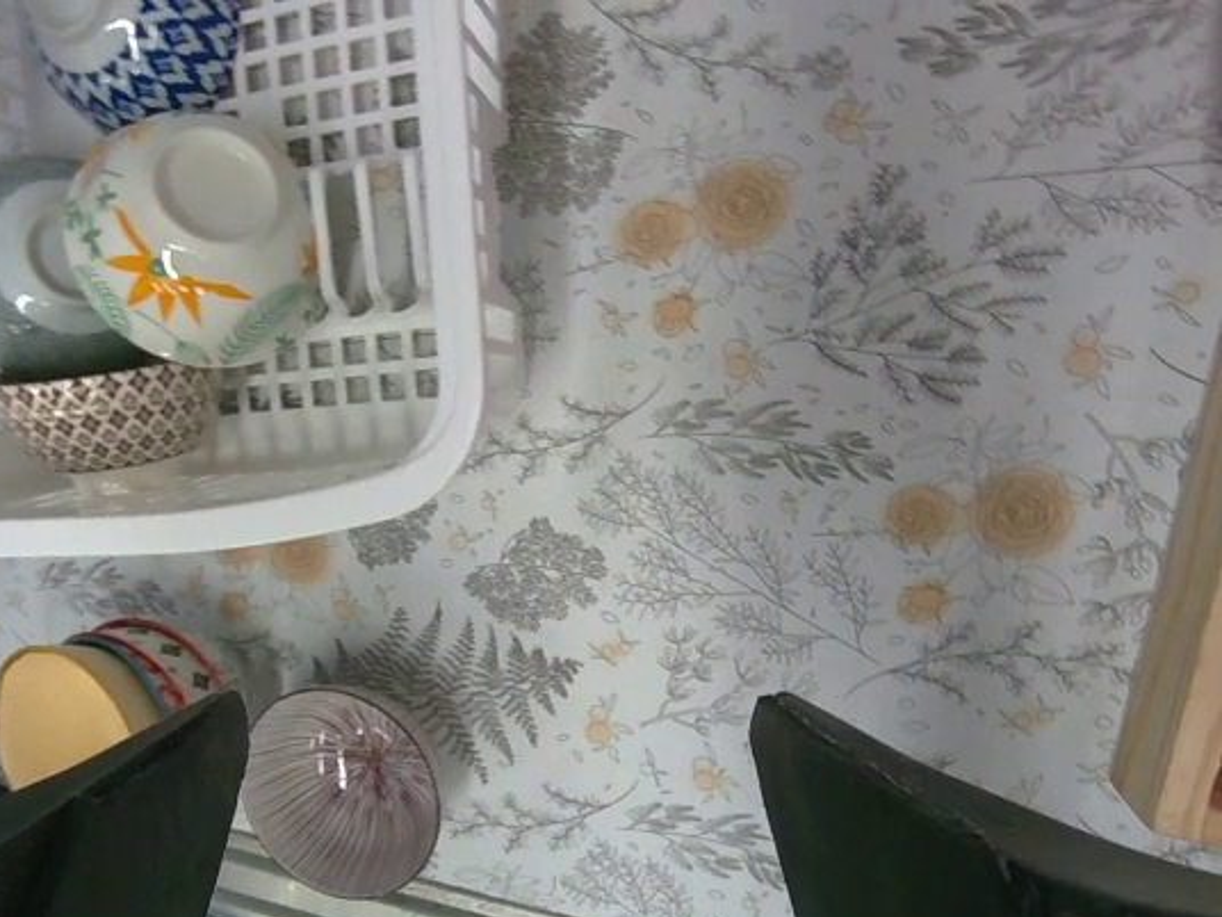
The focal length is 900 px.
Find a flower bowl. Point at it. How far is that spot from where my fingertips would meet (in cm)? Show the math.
Where the fingertips would meet: at (496, 670), depth ≈ 14.9 cm
Flower bowl: at (190, 233), depth ≈ 36.8 cm
Ahead = object depth - fingertip depth = 36.8 - 14.9 = 21.9 cm
Right of the fingertips ≈ -12.8 cm
Down from the fingertips ≈ -15.4 cm
Straight-line distance = sqrt(ahead^2 + right^2 + down^2) = sqrt(21.9^2 + (-12.8)^2 + (-15.4)^2) = 29.7 cm
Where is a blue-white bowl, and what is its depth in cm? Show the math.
Position in the image: (124, 58)
Edges: (46, 66), (231, 66)
Apparent span = 231 - 46 = 185 px
Physical span ≈ 9.0 cm
Depth = focal length * physical span / apparent span = 900 * 9.0 / 185 = 43.8 cm
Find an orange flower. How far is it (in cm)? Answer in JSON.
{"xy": [160, 283], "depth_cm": 37.8}
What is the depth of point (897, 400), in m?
0.394
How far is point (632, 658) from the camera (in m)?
0.452
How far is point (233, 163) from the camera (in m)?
0.378
